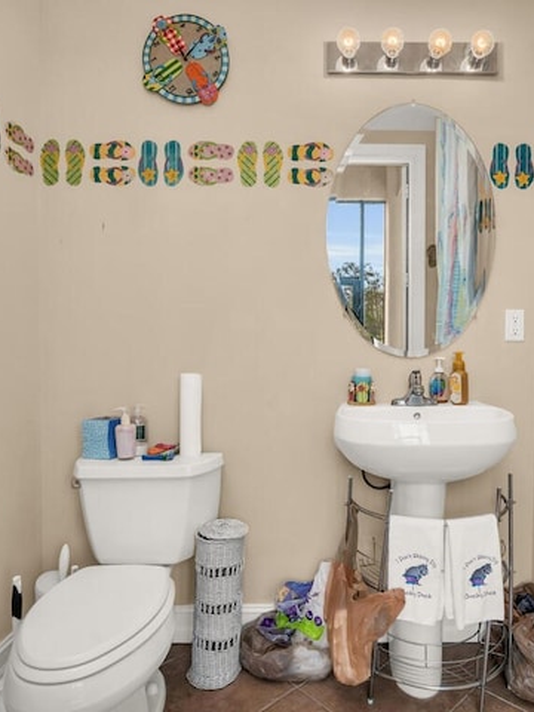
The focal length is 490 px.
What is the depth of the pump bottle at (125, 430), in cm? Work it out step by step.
Edge pixels: (124, 407), (126, 460)
Physical size ≈ 17.3 cm
Apparent size = √((126 − 124)² + (460 − 407)²) = 53 px
Depth = focal length × physical size ÷ apparent size = 490 × 17.3 ÷ 53 = 159.9 cm
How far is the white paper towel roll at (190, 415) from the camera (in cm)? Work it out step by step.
Edge pixels: (191, 373), (190, 457)
Physical size ≈ 28.9 cm
Apparent size = √((191 − 190)² + (457 − 373)²) = 84 px
Depth = focal length × physical size ÷ apparent size = 490 × 28.9 ÷ 84 = 168.6 cm
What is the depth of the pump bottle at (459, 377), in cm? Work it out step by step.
Edge pixels: (458, 351), (458, 405)
Physical size ≈ 19.0 cm
Apparent size = 405 − 351 = 54 px
Depth = focal length × physical size ÷ apparent size = 490 × 19.0 ÷ 54 = 172.4 cm
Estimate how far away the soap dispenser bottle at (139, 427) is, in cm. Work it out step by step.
Edge pixels: (137, 405), (144, 454)
Physical size ≈ 17.0 cm
Apparent size = √((144 − 137)² + (454 − 405)²) = 49 px
Depth = focal length × physical size ÷ apparent size = 490 × 17.0 ÷ 49 = 170.0 cm
